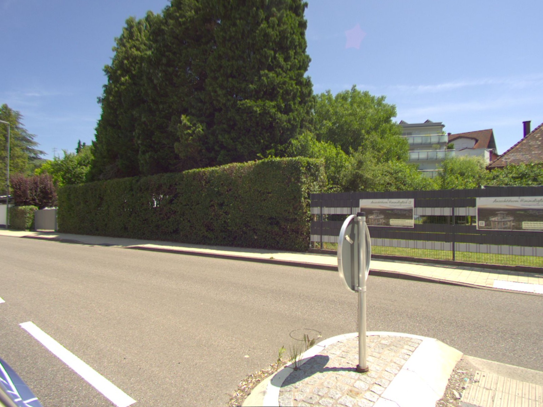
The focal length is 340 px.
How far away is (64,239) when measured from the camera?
53.1 ft

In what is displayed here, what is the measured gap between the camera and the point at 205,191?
12948mm

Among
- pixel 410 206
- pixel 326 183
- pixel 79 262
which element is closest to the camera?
pixel 410 206

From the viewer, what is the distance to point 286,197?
10.3 metres

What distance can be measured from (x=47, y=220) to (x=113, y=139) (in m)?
9.74

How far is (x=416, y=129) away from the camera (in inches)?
2120

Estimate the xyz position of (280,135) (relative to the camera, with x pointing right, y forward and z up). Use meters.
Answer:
(0.38, 13.33, 2.61)

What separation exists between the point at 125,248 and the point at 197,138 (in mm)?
4935

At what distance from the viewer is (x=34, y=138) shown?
5261cm

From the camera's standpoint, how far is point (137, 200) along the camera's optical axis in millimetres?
15175

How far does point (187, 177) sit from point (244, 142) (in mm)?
2622

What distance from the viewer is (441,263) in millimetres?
7811

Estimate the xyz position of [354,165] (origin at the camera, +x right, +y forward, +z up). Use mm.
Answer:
(2834, 11599, 1281)

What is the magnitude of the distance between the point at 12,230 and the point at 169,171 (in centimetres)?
1797

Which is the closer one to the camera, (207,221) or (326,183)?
(326,183)

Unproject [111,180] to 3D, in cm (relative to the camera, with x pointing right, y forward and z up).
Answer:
(-893, 1892, 124)

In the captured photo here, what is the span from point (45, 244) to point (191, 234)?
6.97m

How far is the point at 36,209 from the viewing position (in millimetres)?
24887

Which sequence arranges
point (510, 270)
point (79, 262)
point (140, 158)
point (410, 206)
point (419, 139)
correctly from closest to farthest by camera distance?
point (510, 270) → point (410, 206) → point (79, 262) → point (140, 158) → point (419, 139)

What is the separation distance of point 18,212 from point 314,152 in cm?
2439

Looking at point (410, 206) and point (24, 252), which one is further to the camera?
point (24, 252)

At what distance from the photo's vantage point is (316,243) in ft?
33.2

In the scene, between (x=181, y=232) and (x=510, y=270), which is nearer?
(x=510, y=270)
